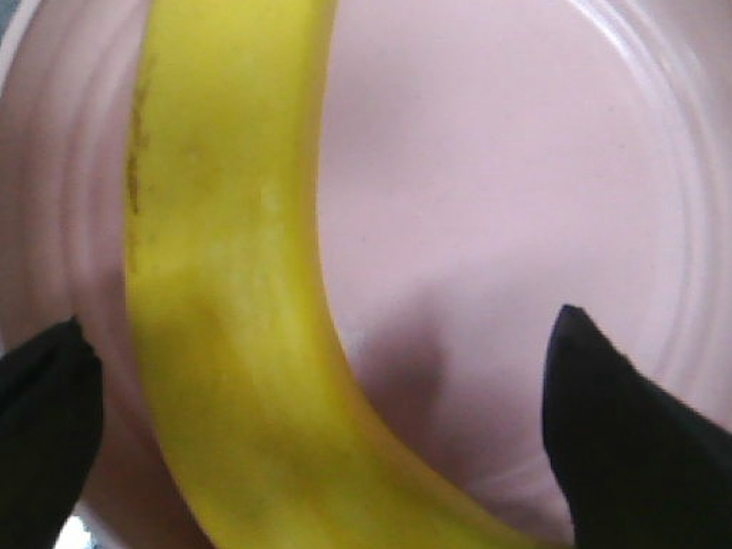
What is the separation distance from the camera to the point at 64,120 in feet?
0.478

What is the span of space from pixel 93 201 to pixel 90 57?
0.103 ft

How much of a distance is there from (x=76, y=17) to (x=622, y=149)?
142mm

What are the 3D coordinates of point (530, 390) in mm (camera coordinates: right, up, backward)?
(41, -29, -181)

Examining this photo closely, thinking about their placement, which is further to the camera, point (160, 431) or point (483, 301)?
point (483, 301)

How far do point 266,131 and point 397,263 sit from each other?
74 millimetres

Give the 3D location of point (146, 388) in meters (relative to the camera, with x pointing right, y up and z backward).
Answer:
(-0.035, -0.018, -0.114)

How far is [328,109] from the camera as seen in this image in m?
0.176

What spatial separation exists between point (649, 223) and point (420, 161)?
66 millimetres

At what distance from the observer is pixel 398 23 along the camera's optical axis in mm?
181

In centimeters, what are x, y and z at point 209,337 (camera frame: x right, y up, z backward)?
(-2.4, -1.0, -10.8)

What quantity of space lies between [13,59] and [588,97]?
0.469 ft

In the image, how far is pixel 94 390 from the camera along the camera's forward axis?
0.100m

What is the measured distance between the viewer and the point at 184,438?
0.366 feet

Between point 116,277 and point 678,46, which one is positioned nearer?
point 116,277

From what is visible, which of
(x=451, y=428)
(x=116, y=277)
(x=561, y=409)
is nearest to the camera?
(x=561, y=409)

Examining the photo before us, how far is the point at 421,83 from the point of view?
0.182 metres

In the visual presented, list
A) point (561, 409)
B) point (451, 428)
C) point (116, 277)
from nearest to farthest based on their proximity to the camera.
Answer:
point (561, 409) → point (116, 277) → point (451, 428)

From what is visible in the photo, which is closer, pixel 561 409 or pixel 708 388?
pixel 561 409

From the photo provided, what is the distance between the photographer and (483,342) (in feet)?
0.593

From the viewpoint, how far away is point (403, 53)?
0.181 metres

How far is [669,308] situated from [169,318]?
13.6 centimetres

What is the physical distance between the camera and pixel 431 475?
127 millimetres
